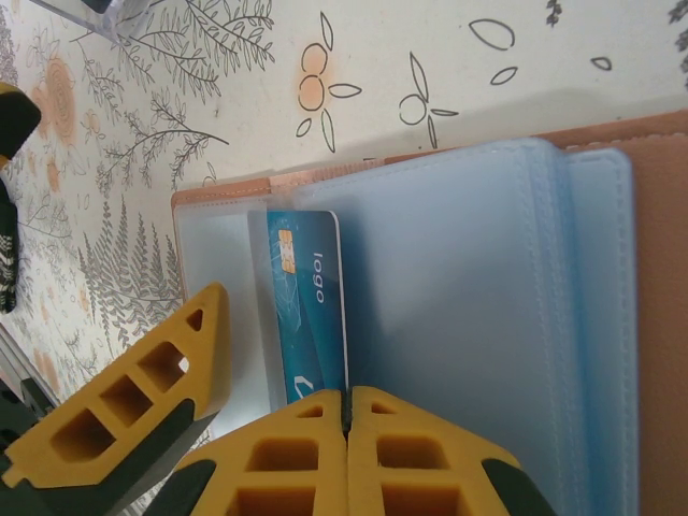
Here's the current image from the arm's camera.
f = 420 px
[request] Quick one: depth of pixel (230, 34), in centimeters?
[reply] 12.7
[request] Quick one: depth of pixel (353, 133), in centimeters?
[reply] 10.4
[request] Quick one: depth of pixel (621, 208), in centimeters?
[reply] 6.6
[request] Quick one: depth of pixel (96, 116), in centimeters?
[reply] 20.4
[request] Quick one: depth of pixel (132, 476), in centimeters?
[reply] 9.7
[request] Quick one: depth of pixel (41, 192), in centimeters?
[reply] 29.1
